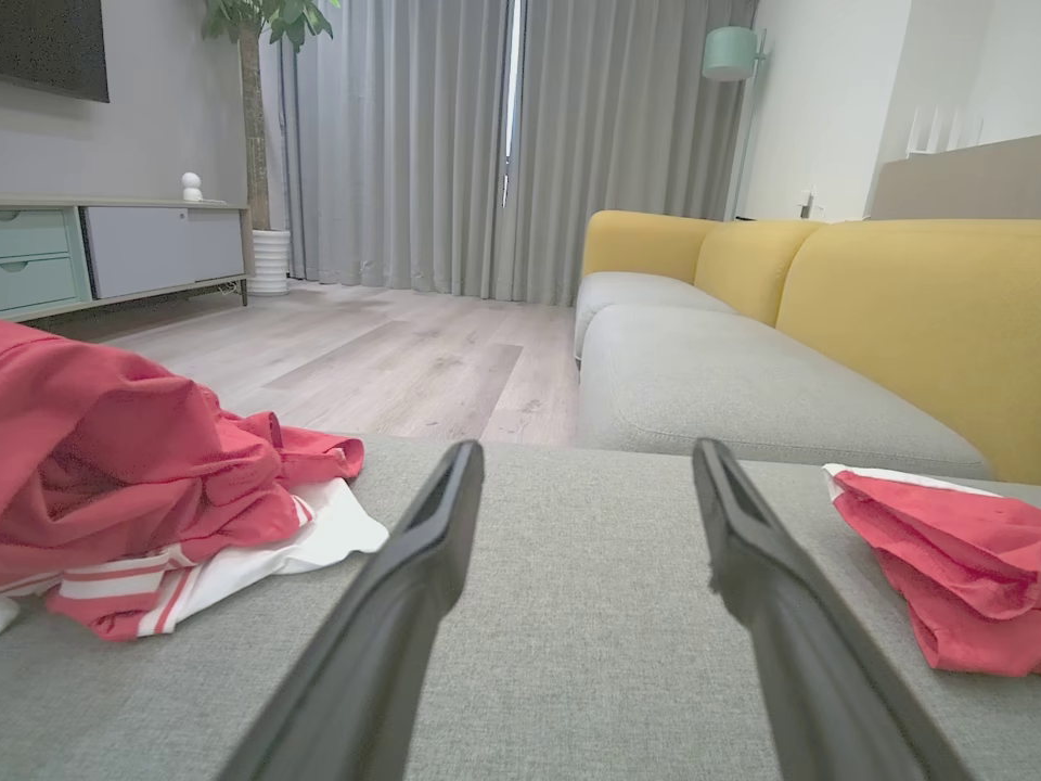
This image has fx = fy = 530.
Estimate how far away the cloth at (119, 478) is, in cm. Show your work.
Actual size ~ 12.6 cm
Endpoints: (77, 619), (155, 363)
Size in the image = sqrt((155 - 77)**2 + (619 - 363)**2) = 268 px
Depth = focal length * actual size / size in the image = 530 * 12.6 / 268 = 24.9 cm
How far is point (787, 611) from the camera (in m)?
0.07
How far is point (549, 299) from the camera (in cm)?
375.7
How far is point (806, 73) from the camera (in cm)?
238.7
